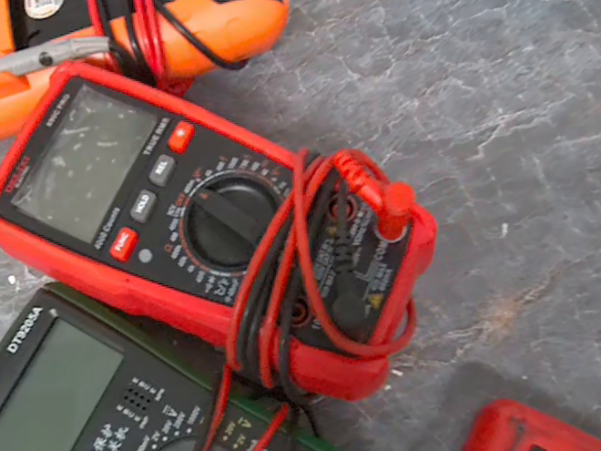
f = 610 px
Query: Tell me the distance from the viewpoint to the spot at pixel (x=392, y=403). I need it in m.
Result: That's 0.250 meters.
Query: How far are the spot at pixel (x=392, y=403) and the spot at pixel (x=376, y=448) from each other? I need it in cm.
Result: About 1.9 centimeters, straight-line.
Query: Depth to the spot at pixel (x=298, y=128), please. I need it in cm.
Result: Close to 30.2 centimeters.
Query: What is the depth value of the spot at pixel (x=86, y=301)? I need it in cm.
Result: About 24.4 centimeters from the camera.
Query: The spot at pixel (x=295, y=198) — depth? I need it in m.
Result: Estimated at 0.211 meters.
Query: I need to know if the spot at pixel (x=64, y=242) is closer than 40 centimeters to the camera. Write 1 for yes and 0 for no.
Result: 1
